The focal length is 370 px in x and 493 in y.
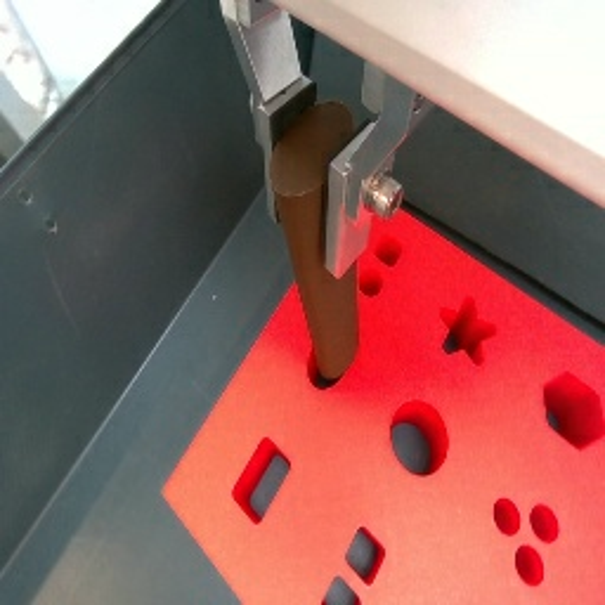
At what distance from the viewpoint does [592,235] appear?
0.899 feet

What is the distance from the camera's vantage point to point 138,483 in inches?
11.32

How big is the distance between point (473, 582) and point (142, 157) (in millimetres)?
299

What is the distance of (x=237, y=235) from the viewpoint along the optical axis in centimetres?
35.9

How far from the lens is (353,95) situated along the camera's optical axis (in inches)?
13.69

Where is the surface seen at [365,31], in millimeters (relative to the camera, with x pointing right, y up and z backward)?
(15, 44, -79)

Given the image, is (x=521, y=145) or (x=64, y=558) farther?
(x=64, y=558)

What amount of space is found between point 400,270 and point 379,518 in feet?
0.42

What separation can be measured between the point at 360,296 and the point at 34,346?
230 millimetres

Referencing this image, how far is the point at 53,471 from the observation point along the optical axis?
28.6 centimetres

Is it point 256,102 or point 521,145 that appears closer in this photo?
point 521,145

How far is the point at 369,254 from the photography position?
28.0cm

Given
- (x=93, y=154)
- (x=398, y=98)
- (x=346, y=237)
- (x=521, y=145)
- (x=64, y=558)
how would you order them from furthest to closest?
(x=64, y=558), (x=93, y=154), (x=346, y=237), (x=398, y=98), (x=521, y=145)

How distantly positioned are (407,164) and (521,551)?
23.9 centimetres

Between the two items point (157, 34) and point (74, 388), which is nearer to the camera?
point (157, 34)

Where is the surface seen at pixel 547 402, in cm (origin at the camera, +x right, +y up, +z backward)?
(18.3, -5.5, -26.6)

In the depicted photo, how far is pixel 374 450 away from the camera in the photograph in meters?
0.23

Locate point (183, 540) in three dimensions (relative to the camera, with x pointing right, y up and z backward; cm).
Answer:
(-8.3, -13.2, -27.0)

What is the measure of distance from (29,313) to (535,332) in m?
0.34

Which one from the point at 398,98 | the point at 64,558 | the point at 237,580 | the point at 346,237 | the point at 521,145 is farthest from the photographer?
the point at 64,558

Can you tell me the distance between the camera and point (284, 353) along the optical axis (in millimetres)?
259

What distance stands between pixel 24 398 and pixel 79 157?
132mm

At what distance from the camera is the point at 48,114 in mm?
266
